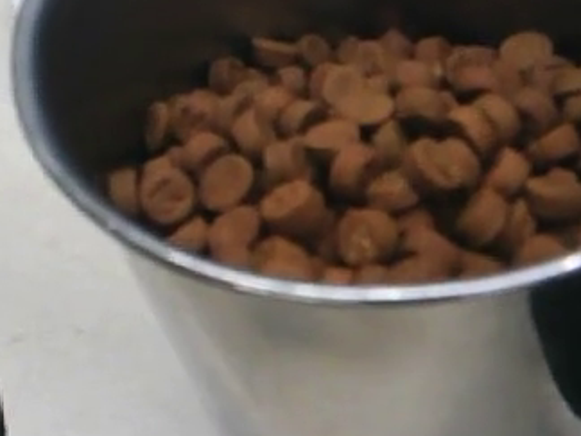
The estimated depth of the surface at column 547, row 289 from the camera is seven centimetres.
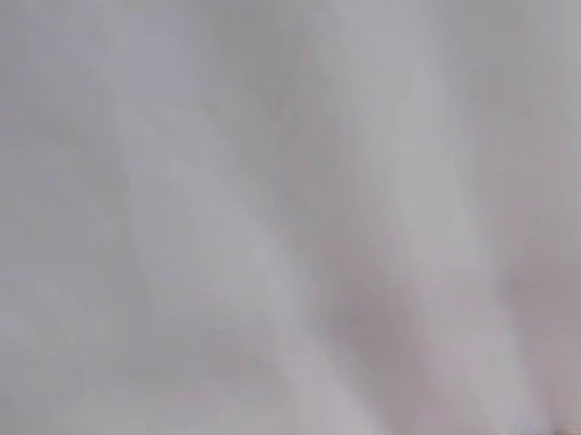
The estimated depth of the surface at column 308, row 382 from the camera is seventy-three centimetres.
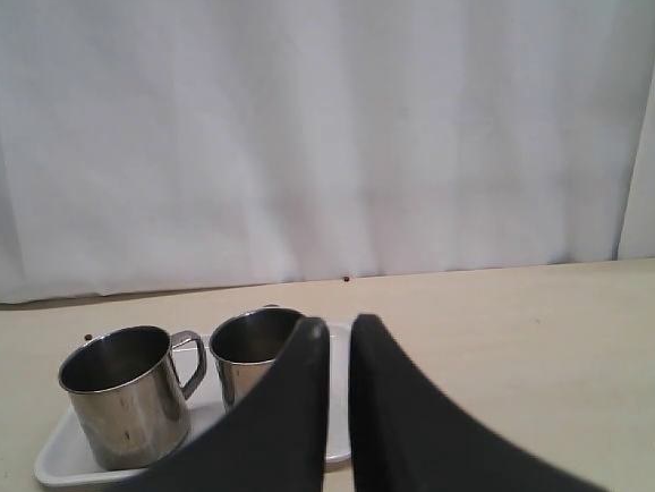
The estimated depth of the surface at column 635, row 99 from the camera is sixty-nine centimetres.
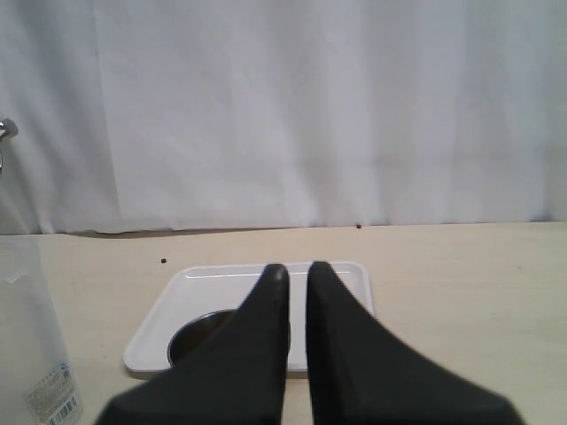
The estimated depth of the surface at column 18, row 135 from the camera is seventy-five centimetres.
